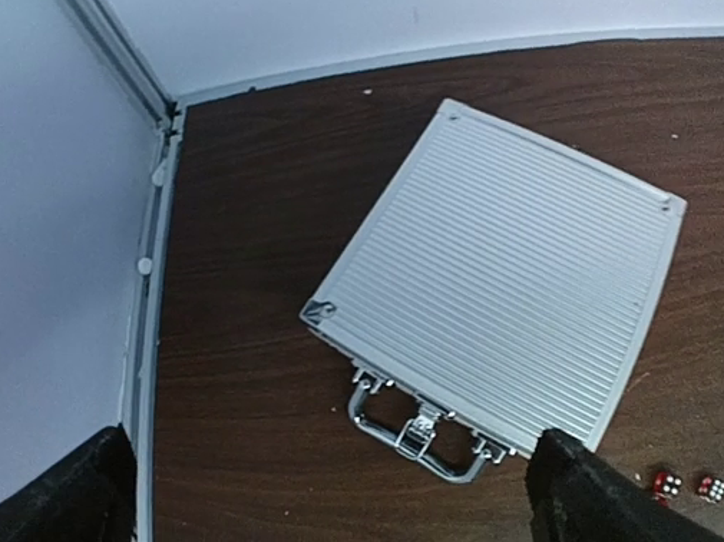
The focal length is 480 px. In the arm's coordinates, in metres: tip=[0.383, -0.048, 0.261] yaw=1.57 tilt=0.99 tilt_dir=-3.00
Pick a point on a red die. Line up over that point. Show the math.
Red die: pixel (707, 492)
Going straight down, the gripper lands at: (405, 473)
Error right in the image ≈ 0.225 m
Error up in the image ≈ -0.050 m
Image right, in the arm's axes = (cos(yaw), sin(yaw)) = (cos(1.57), sin(1.57)) = (0.001, 1.000)
Image up, in the arm's axes = (-sin(yaw), cos(yaw)) = (-1.000, 0.001)
Move = error right × image right + error up × image up = 0.225 × (0.001, 1.000) + (-0.050) × (-1.000, 0.001) = (0.050, 0.225) m
New position = tip + move = (0.383, -0.048) + (0.050, 0.225) = (0.433, 0.177) m
Distance to move = √(0.050² + 0.225²) = 0.230 m
Already lined up (within 0.02 m)? 0.230 ≥ 0.02, so no
